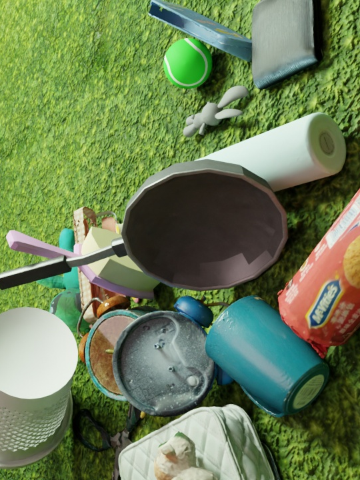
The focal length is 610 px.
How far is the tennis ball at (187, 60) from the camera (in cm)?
82.0
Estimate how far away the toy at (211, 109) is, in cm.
79.0
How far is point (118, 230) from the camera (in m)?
0.901
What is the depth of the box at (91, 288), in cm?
91.7
